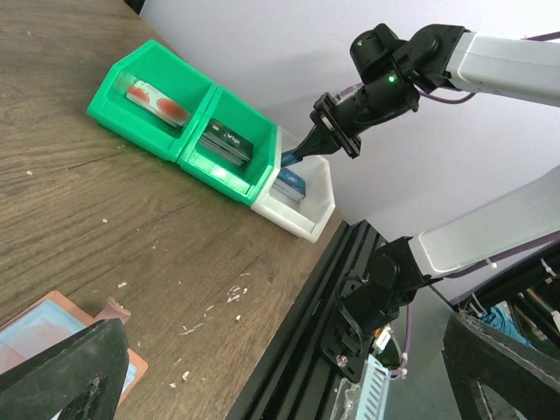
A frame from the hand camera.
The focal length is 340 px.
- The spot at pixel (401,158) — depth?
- 27.7 in.
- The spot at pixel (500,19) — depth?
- 22.4 in.
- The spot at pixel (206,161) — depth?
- 18.6 in.
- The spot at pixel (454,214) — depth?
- 27.8 in.
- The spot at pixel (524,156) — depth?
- 24.6 in.
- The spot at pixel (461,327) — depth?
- 3.4 in.
